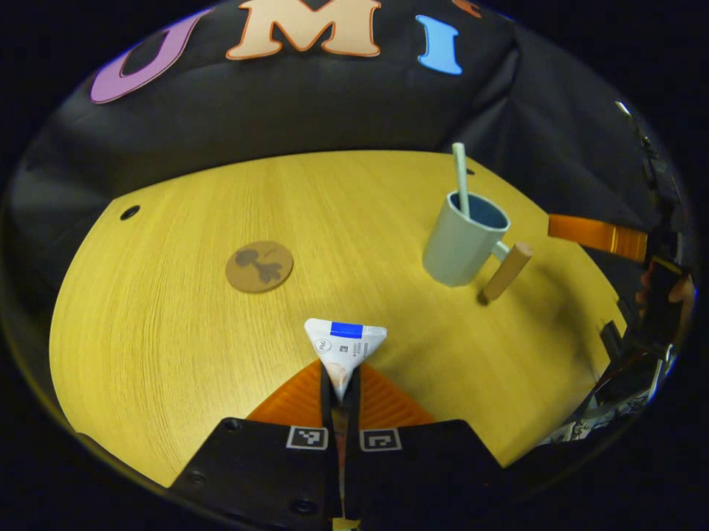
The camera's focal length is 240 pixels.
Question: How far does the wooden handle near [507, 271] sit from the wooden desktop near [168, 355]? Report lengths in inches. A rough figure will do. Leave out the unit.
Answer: 14

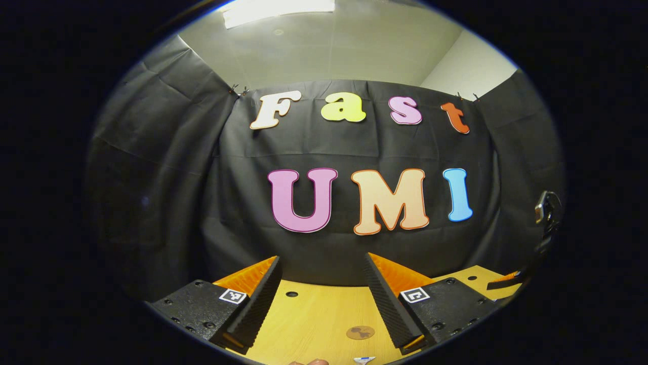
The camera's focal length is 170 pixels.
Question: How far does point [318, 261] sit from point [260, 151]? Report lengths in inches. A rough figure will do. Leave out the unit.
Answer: 26

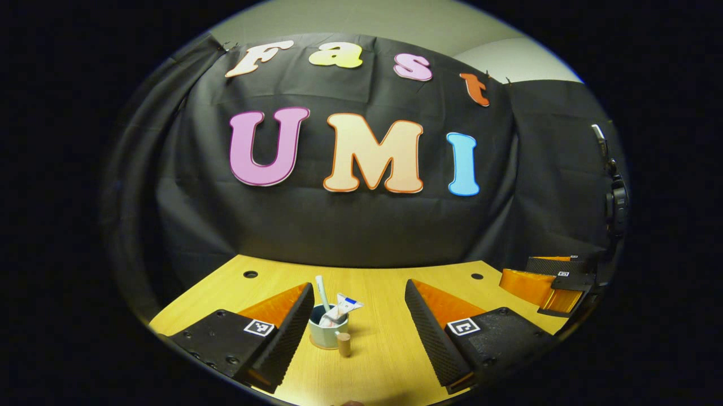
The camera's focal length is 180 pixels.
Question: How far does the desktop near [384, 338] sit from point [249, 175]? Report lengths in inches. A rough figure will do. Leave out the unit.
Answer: 26

